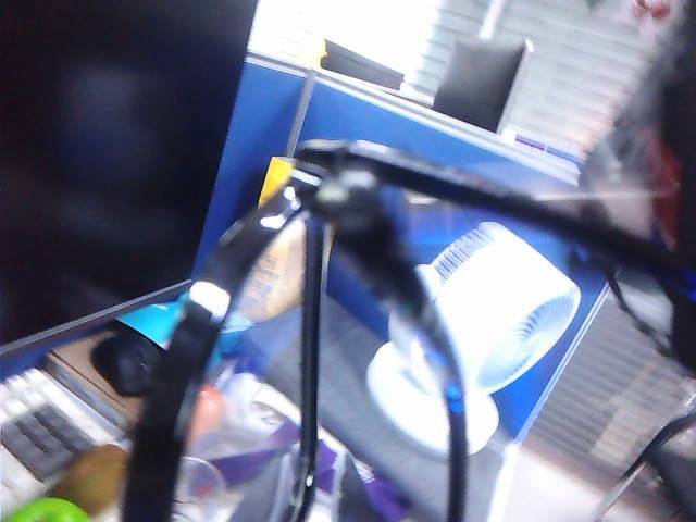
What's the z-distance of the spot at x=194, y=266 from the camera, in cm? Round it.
61
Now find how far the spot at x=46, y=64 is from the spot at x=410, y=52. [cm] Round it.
177
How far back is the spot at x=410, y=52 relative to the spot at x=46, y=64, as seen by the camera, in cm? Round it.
158
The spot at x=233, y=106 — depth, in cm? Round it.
53
